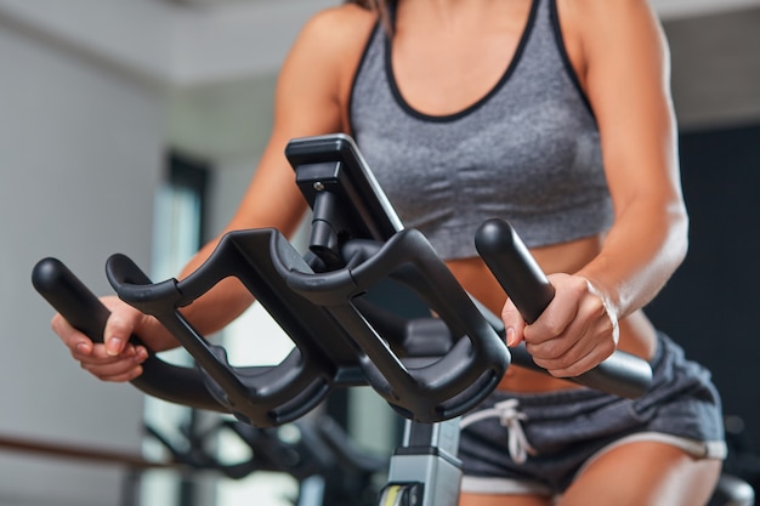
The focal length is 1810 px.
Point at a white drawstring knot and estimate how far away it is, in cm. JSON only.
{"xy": [510, 426], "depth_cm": 212.1}
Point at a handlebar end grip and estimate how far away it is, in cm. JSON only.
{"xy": [514, 267], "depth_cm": 149.3}
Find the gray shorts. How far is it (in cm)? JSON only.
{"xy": [588, 428], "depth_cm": 207.3}
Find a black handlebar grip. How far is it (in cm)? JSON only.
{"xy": [95, 325], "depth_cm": 184.4}
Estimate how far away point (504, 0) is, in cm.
217.9
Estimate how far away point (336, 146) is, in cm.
161.8
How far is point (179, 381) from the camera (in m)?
1.876
